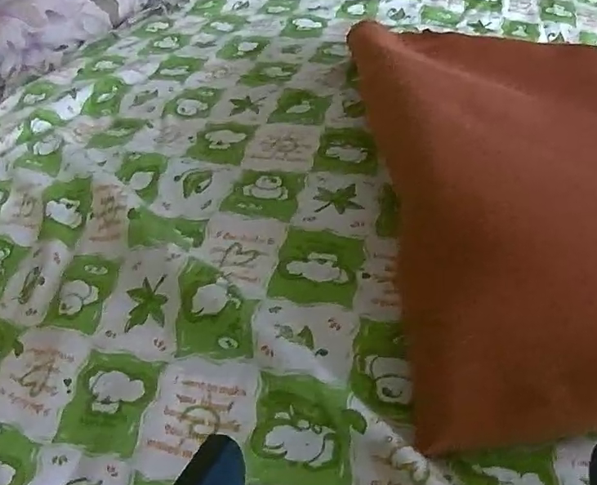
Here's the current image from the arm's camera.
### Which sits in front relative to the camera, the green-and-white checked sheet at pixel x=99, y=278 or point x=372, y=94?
That would be the green-and-white checked sheet at pixel x=99, y=278.

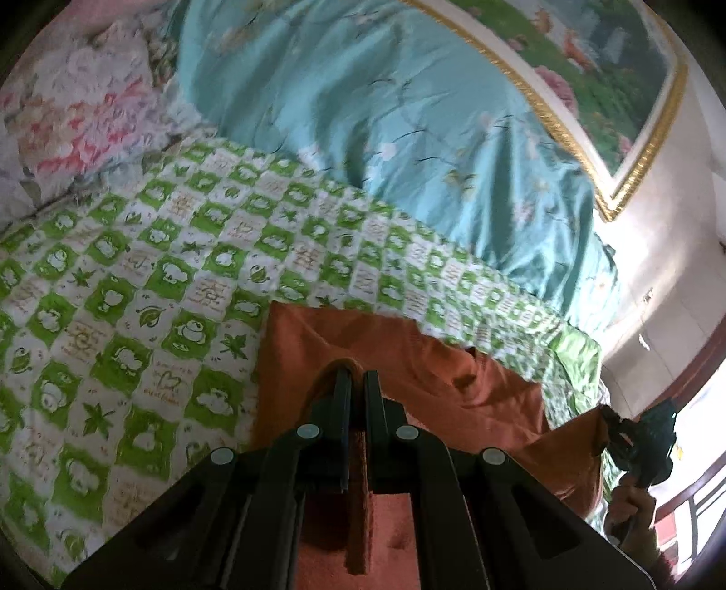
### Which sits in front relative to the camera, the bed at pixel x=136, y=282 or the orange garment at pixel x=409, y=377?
That would be the bed.

